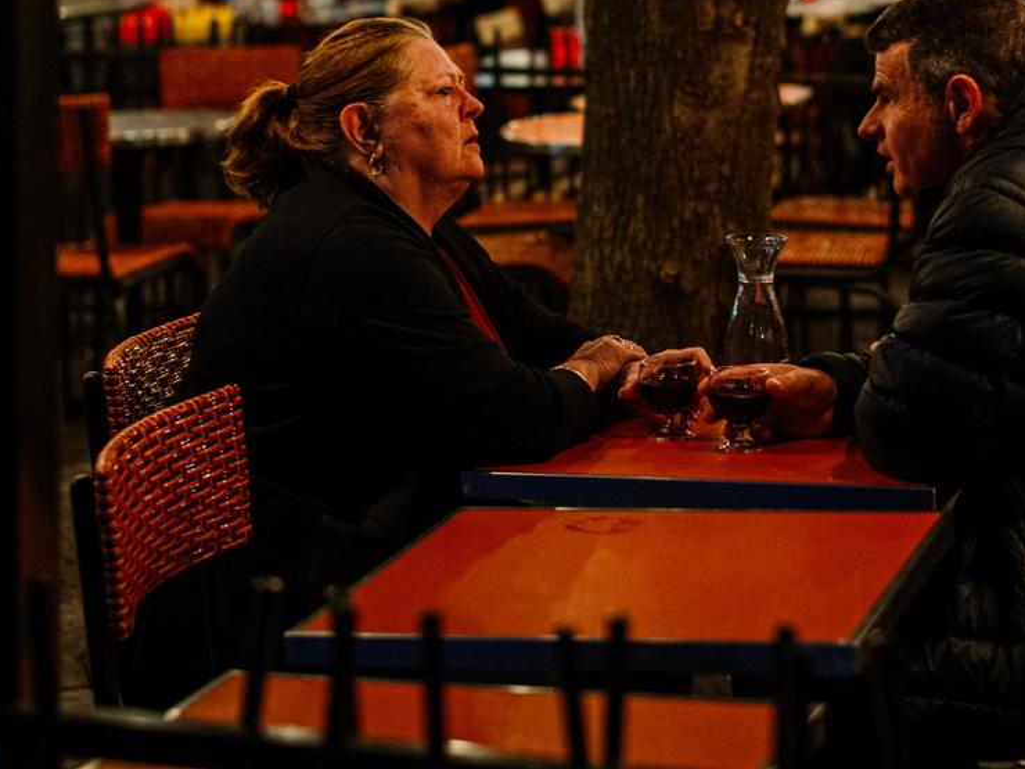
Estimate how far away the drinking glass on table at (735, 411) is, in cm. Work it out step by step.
Edge pixels: (738, 366), (738, 451)
True size ≈ 12.6 cm
Size in the image = 451 - 366 = 85 px
Focal length ≈ 2350 px
Distance from the camera = focal length * true size / size in the image = 2350 * 12.6 / 85 = 348.4 cm
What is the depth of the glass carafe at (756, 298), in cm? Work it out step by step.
Edge pixels: (756, 232), (756, 363)
True size ≈ 20.1 cm
Size in the image = 363 - 232 = 131 px
Distance from the camera = focal length * true size / size in the image = 2350 * 20.1 / 131 = 360.6 cm
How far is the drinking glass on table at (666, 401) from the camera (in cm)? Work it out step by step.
Edge pixels: (671, 355), (671, 439)
True size ≈ 13.0 cm
Size in the image = 439 - 355 = 84 px
Distance from the camera = focal length * true size / size in the image = 2350 * 13.0 / 84 = 363.7 cm
